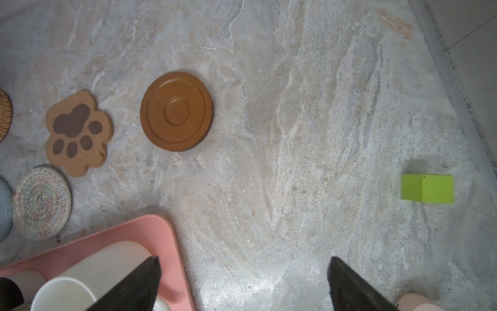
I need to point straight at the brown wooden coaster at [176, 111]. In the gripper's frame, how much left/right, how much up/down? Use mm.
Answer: Left by 89mm / up by 40mm
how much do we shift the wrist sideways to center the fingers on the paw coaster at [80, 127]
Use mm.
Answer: Left by 248mm
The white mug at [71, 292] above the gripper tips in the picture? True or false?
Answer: False
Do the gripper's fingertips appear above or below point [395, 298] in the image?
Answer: Above
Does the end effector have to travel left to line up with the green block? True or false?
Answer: False
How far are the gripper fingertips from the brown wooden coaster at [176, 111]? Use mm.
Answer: About 229mm
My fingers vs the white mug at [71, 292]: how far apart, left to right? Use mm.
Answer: Left by 195mm
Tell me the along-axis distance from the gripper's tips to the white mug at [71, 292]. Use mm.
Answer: About 62mm
